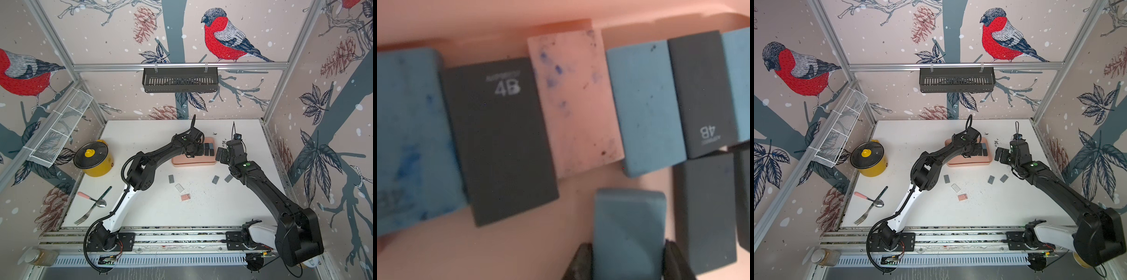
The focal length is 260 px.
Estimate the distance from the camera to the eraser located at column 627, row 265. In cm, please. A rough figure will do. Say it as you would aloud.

nine centimetres

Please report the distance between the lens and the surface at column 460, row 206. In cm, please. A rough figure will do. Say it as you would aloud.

nine centimetres

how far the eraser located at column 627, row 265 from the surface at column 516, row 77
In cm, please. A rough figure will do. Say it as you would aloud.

seven centimetres

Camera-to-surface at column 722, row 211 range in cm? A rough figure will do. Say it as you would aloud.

ten centimetres

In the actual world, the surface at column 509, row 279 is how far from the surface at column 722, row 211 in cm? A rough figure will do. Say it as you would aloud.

eight centimetres

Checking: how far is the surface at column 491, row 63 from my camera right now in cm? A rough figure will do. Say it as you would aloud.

eight centimetres

